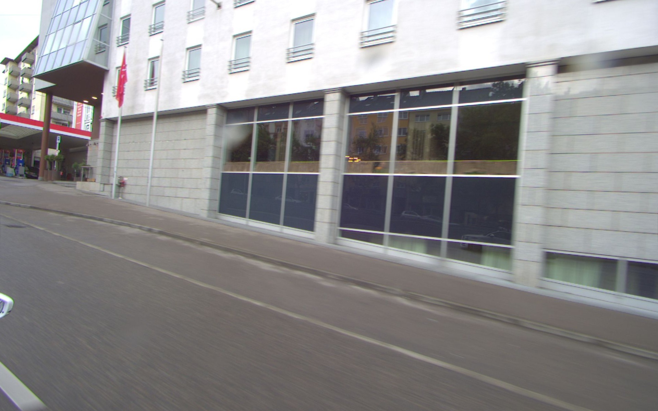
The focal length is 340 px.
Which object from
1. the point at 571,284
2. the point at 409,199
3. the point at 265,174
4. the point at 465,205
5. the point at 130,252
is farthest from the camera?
the point at 265,174

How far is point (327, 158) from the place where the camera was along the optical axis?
39.6 feet

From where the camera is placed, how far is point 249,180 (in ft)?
48.6

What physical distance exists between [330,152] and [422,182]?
133 inches

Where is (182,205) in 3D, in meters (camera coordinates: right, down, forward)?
(-7.36, -0.43, 16.87)

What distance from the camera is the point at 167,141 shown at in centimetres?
1771

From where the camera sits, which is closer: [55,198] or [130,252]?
[130,252]

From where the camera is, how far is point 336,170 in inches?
478

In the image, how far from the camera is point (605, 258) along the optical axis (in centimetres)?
852

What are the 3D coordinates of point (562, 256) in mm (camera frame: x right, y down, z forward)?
(6350, 1105, 9257)

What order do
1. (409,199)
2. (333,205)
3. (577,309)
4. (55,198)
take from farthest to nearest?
(55,198), (333,205), (409,199), (577,309)

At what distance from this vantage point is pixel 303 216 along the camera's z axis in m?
13.3

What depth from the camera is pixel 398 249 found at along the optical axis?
11200mm

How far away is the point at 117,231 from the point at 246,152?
14108 mm

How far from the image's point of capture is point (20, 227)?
30.4ft

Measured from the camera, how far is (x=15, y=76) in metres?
74.1

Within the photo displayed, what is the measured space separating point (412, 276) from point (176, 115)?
49.4 feet

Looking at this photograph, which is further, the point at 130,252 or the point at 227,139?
the point at 227,139

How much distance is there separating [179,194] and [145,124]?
16.5 feet

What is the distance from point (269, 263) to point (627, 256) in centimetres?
873

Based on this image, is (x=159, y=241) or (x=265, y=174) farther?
(x=265, y=174)

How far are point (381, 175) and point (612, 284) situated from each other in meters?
6.91

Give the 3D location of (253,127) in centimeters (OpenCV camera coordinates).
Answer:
(-388, -424, 1711)
